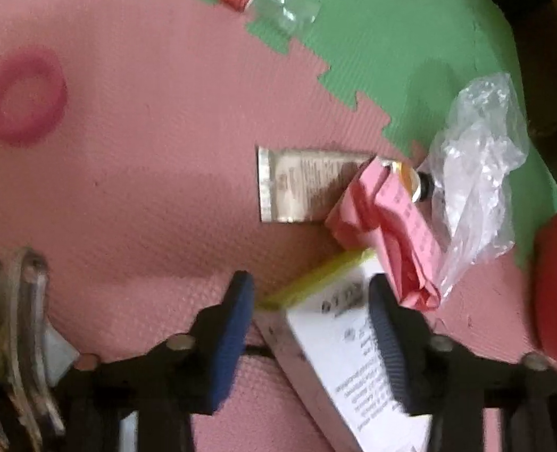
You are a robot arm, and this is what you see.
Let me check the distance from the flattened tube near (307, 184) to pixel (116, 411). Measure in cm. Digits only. 14
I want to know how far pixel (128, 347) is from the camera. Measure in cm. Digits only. 13
